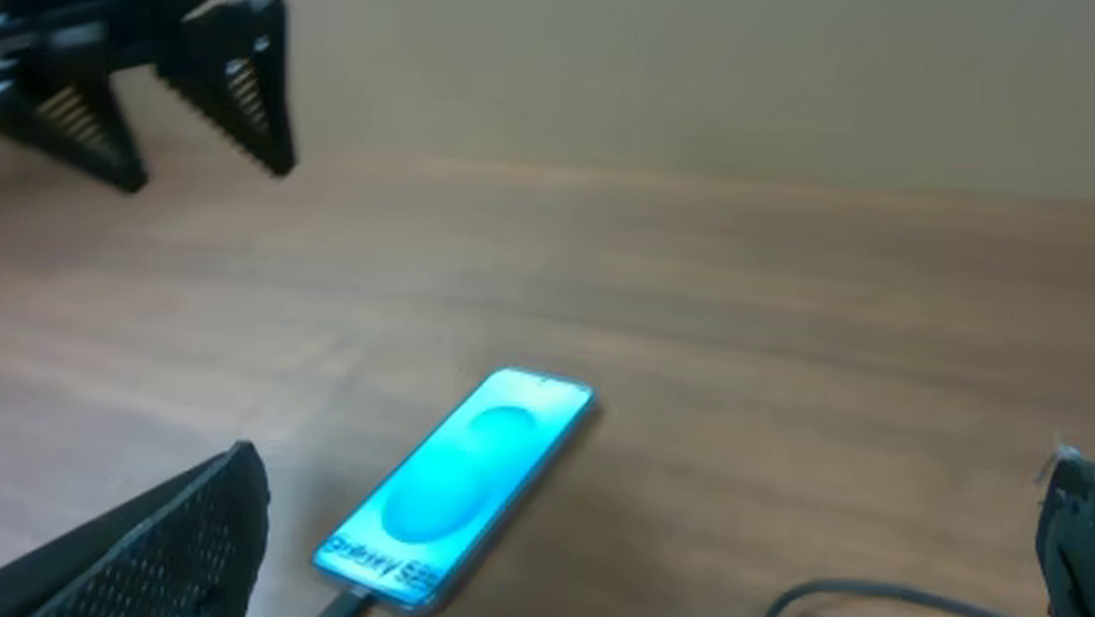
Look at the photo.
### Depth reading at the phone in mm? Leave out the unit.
356

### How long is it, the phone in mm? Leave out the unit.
145

